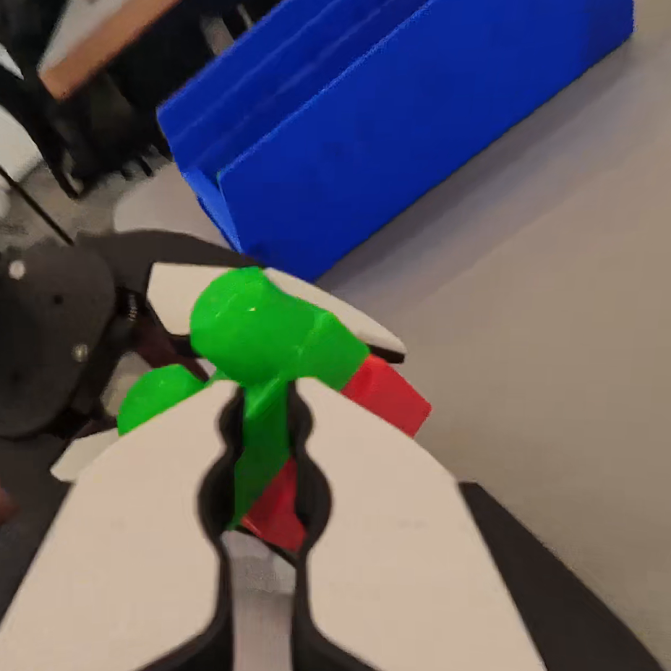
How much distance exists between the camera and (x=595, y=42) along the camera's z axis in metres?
0.424

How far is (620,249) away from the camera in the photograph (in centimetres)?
31.2

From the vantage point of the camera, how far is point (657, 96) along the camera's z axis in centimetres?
38.1

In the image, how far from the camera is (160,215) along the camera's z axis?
0.648 meters

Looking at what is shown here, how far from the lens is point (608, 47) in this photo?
16.98 inches

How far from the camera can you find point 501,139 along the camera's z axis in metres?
0.427

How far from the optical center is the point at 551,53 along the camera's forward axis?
1.350ft

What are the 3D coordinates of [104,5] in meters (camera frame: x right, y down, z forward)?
(-0.292, -0.393, 0.760)

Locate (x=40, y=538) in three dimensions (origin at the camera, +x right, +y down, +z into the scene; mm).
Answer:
(-42, 29, 75)

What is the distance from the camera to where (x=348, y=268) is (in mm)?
411

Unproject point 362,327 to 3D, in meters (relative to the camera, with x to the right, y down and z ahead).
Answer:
(0.007, 0.000, 0.202)

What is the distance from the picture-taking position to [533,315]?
1.005 ft
